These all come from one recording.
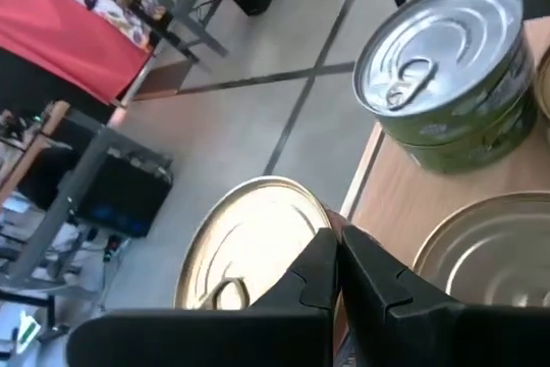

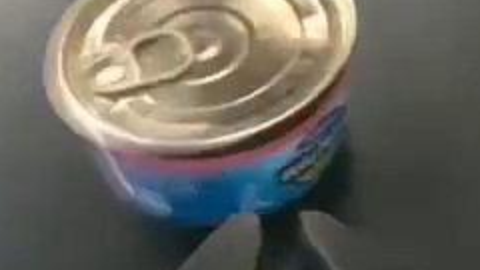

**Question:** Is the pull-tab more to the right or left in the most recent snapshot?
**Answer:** Left

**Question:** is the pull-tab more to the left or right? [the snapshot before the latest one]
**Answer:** Right

